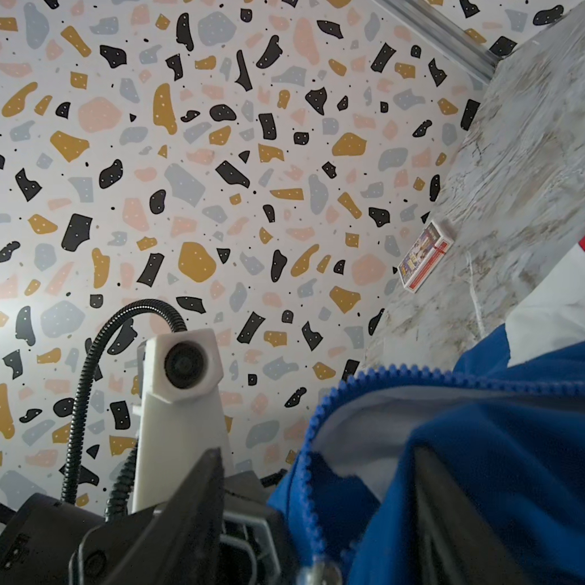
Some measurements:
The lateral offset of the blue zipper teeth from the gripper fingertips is 1.9 cm right.
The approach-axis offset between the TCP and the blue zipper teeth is 1.8 cm.
